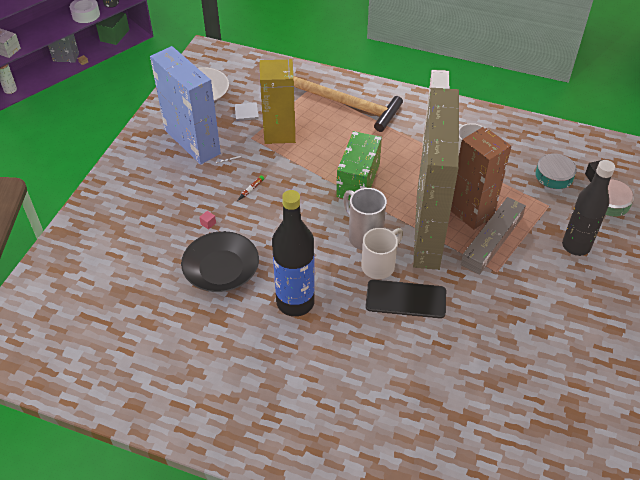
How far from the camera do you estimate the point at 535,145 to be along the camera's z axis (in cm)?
187.2

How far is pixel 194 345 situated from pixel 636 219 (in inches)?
38.16

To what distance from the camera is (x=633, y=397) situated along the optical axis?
1449mm

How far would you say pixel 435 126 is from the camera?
4.847ft

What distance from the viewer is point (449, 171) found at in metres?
1.420

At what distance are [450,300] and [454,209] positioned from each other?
0.231m

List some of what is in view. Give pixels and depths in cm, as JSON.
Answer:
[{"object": "bottle", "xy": [293, 260], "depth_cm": 142.9}, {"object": "box", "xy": [479, 176], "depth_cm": 159.6}]

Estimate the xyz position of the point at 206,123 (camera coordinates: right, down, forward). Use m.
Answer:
(-0.249, -0.255, 1.761)

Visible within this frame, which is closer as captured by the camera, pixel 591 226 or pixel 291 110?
pixel 591 226

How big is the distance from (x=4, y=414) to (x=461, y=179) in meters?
1.583

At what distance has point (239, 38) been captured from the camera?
3595 millimetres

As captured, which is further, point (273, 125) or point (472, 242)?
point (273, 125)

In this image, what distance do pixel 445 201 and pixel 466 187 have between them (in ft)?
0.612

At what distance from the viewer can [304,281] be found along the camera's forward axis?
148.5 centimetres

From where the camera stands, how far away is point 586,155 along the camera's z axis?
1.850m

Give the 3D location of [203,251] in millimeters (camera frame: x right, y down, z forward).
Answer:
(-240, 24, 1656)

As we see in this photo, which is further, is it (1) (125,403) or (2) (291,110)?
(2) (291,110)

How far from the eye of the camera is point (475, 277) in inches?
63.93
